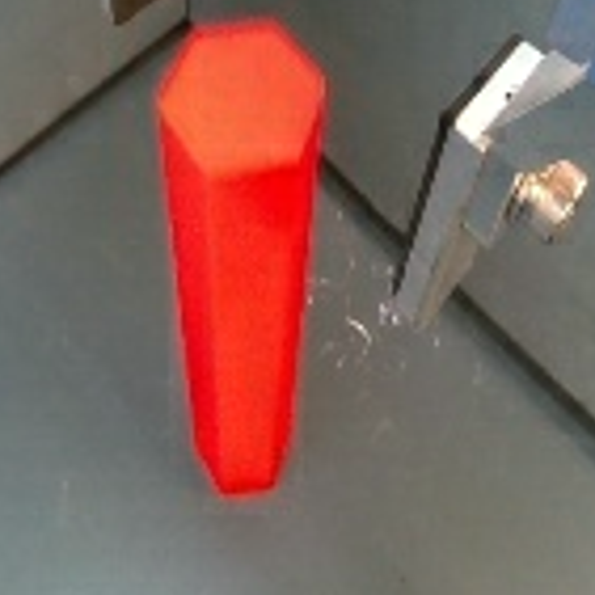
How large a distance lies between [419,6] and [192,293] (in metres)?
0.185

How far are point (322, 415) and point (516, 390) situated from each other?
0.281 ft

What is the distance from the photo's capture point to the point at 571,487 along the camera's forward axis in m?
0.285

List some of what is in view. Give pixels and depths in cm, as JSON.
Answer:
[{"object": "upright red rod", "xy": [242, 267], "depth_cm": 16.9}]

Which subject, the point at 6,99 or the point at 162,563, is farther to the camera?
the point at 6,99

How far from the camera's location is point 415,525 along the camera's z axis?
0.273m

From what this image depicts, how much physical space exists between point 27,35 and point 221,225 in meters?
0.232

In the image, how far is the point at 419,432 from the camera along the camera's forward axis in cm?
29.0

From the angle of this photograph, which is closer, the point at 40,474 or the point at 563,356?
the point at 40,474

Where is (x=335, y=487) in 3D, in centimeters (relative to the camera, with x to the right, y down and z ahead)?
(1.5, 5.8, 27.7)

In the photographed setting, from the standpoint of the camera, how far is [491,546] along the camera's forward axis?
272 mm

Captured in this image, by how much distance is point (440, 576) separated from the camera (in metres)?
0.265

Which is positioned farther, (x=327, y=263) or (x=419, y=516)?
(x=327, y=263)

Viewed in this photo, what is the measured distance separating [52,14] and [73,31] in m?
0.013

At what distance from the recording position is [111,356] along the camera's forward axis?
29.4cm

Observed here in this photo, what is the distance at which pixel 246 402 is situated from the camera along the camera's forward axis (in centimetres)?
21.8

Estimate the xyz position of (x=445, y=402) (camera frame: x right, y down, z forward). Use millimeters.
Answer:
(63, 34, 296)

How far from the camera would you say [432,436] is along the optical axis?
290 mm
